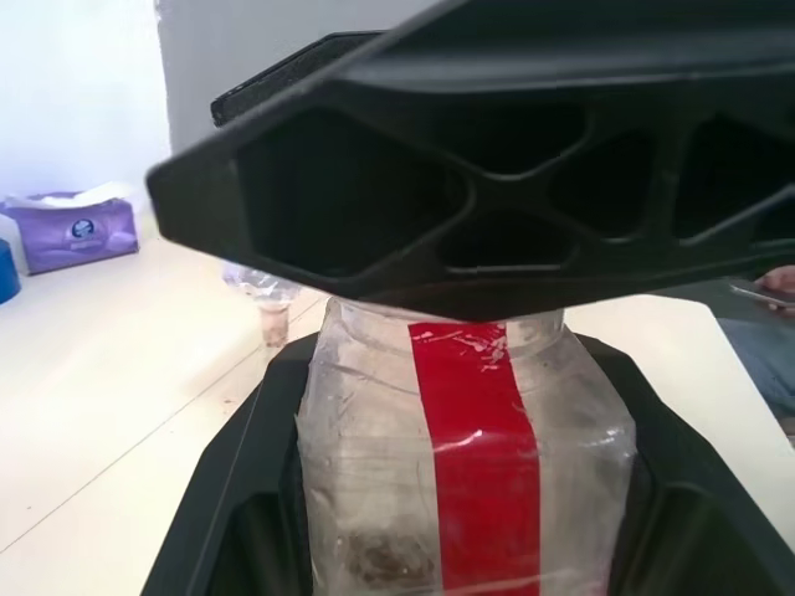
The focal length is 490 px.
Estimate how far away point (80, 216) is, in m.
0.53
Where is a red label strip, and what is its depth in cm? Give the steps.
Location: (478, 425)
Edges: (435, 465), (536, 451)
Apparent size = sqrt((536 - 435)**2 + (465 - 451)**2) = 102 px
Actual size ~ 1.2 cm
Distance = focal length * actual size / apparent size = 490 * 1.2 / 102 = 5.8 cm
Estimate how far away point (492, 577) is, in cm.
6.1
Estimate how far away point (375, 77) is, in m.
0.05
